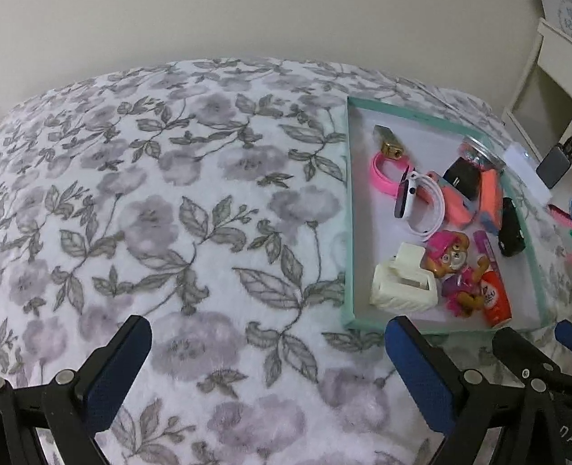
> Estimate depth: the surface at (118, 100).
38.5 cm.
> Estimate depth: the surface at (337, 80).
41.9 cm.
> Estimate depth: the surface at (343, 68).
44.6 cm.
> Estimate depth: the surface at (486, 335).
20.0 cm.
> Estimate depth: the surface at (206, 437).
15.4 cm.
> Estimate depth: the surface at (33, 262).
21.4 cm.
